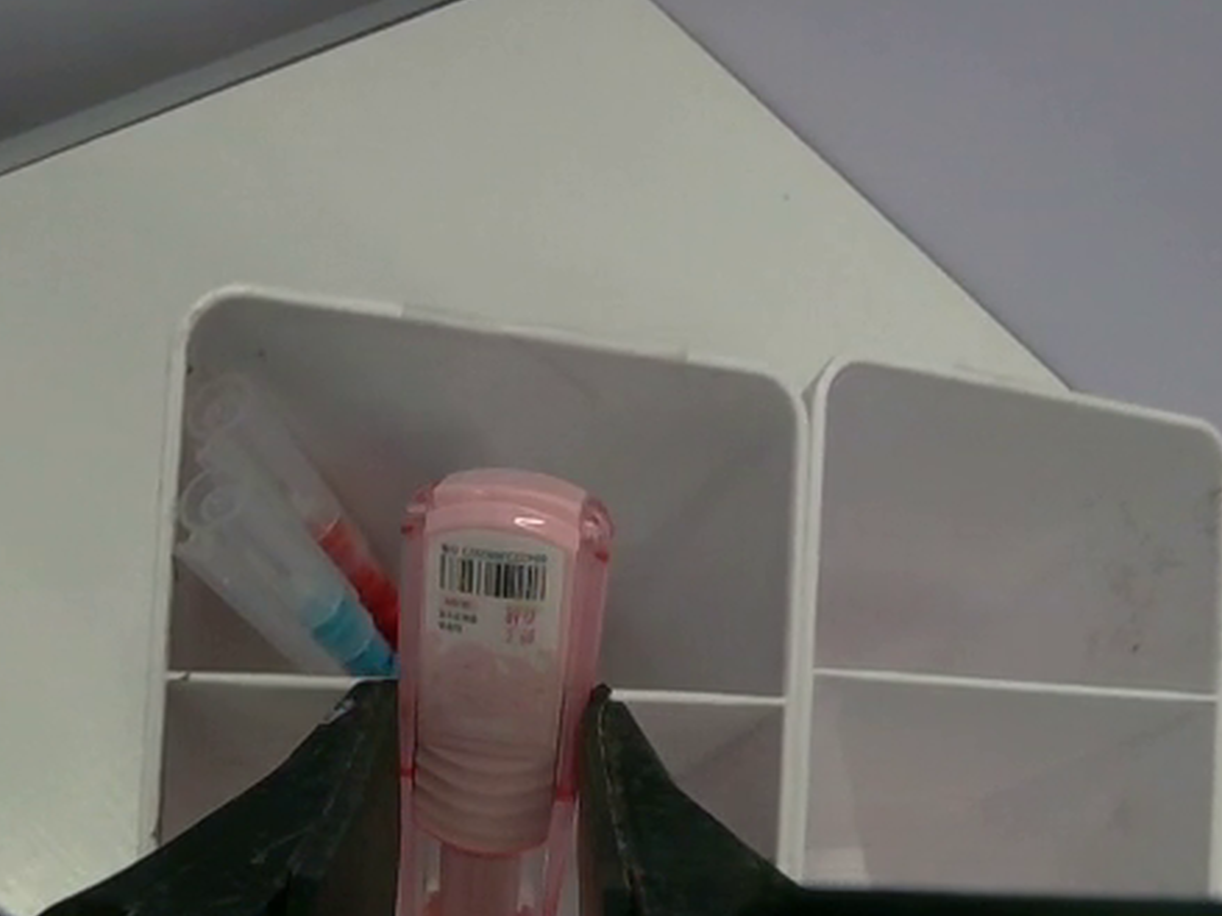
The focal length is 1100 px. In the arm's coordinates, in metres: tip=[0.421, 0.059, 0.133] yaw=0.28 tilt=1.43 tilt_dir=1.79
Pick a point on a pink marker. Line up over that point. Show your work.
Pink marker: pixel (508, 547)
Going straight down, the gripper lands at: (489, 722)
Gap right in the picture ≈ -0.007 m
Gap up in the picture ≈ 0.011 m
Picture right, in the arm's axes = (cos(yaw), sin(yaw)) = (cos(0.28), sin(0.28)) = (0.961, 0.276)
Picture up, in the arm's axes = (-sin(yaw), cos(yaw)) = (-0.276, 0.961)
Move = gap right · picture right + gap up · picture up = -0.007 · (0.961, 0.276) + 0.011 · (-0.276, 0.961) = (-0.010, 0.009) m
Goal = tip + move = (0.421, 0.059) + (-0.010, 0.009) = (0.411, 0.068) m
Distance to move = √((-0.010)² + 0.009²) = 0.013 m
Lined up before moving (within 0.02 m)? 0.013 < 0.02, so yes
